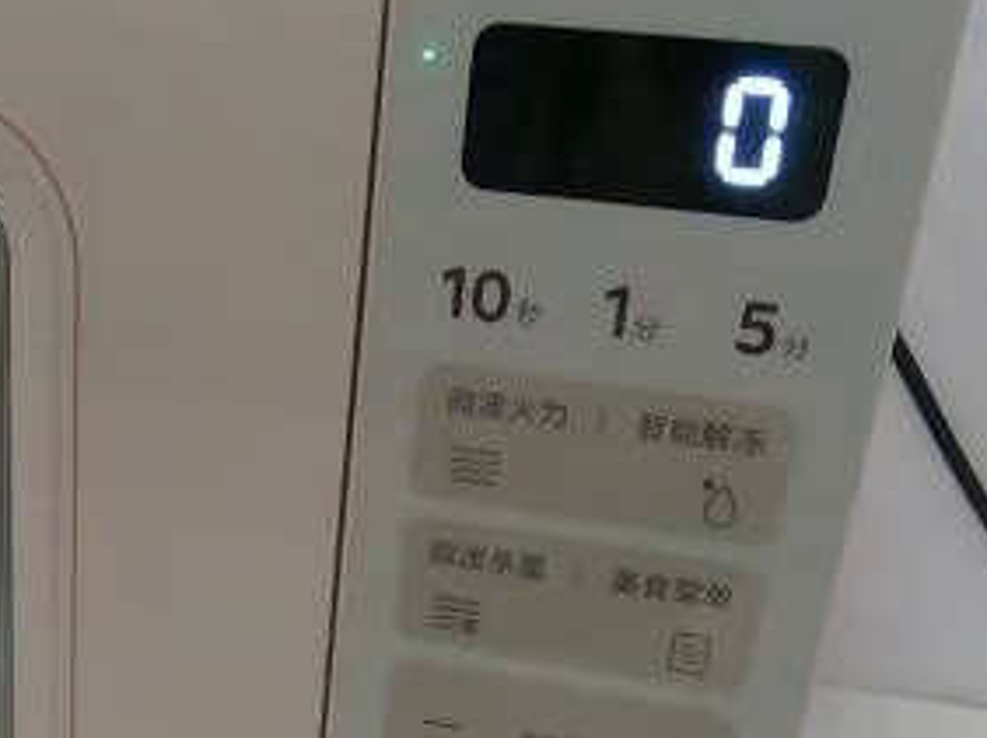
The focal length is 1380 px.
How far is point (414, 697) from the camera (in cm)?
24.3
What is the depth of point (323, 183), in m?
0.216
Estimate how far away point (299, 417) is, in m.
0.231
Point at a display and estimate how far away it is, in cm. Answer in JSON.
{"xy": [659, 127], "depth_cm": 20.0}
